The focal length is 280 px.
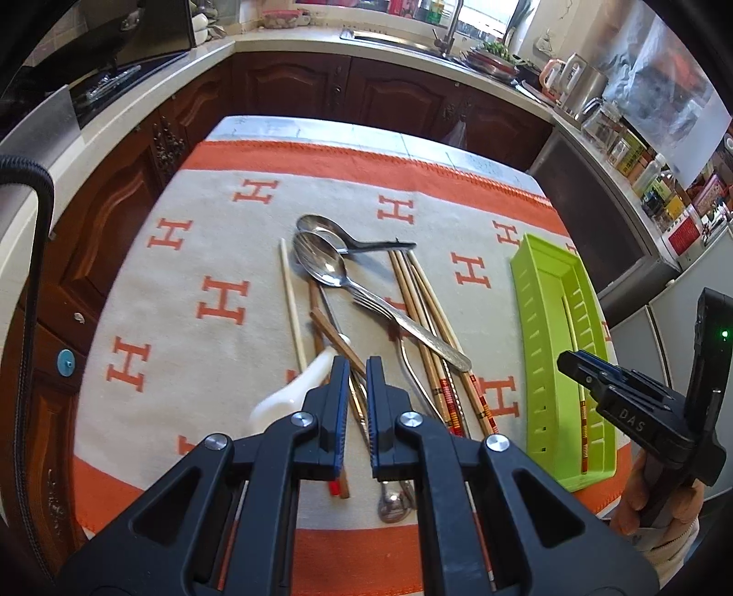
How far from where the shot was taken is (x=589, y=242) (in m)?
0.623

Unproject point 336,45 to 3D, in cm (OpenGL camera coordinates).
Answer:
(-6.4, 68.1, -57.2)

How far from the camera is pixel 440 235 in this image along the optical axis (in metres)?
0.334

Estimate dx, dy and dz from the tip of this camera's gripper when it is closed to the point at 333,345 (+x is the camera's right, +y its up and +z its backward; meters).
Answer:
(-0.021, -0.013, -0.097)

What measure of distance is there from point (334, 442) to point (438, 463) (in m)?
0.030

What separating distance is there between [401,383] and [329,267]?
0.414ft

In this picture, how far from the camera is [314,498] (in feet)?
0.544

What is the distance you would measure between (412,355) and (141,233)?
328 mm

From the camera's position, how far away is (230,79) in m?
0.606

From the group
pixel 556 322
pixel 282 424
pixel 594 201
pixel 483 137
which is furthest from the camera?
pixel 483 137

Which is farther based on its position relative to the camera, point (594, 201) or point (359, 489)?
point (594, 201)

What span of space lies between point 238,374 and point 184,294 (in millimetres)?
96

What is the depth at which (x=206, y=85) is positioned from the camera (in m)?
0.488

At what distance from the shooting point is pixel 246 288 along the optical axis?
0.248 m

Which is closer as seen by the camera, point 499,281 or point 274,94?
point 499,281

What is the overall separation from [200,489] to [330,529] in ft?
0.561

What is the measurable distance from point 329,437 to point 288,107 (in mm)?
918

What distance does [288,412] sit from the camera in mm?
180

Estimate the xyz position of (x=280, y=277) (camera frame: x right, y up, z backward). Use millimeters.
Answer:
(-75, 10, -261)

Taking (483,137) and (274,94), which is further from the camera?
(483,137)

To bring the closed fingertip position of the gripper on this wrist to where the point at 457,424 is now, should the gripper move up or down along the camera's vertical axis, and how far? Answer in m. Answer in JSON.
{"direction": "down", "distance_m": 0.083}

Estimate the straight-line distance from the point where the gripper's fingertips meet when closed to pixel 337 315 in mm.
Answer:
123

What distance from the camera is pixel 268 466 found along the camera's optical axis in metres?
0.059

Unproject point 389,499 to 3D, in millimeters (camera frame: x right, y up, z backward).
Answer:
(23, -165, -173)

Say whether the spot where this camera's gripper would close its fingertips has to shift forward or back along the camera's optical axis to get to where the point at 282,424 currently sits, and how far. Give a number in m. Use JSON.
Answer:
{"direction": "back", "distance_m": 0.054}

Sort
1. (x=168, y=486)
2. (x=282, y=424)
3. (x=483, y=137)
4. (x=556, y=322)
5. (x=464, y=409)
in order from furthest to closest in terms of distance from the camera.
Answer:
(x=483, y=137) → (x=556, y=322) → (x=464, y=409) → (x=282, y=424) → (x=168, y=486)

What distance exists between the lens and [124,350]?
18.7cm
